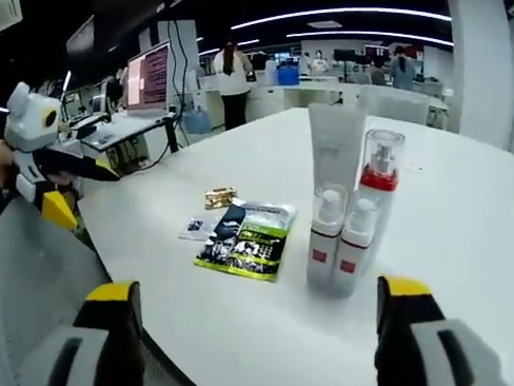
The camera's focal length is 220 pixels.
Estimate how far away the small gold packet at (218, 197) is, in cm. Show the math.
Physical size ≈ 6.3 cm
Edges: (205, 200), (236, 195)
Size in the image = √((236 − 205)² + (200 − 195)²) = 31 px
Depth = focal length × physical size / size in the image = 220 × 6.3 / 31 = 44.7 cm
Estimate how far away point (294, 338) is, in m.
0.18
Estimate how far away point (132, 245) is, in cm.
31.7
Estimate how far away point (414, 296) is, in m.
0.07
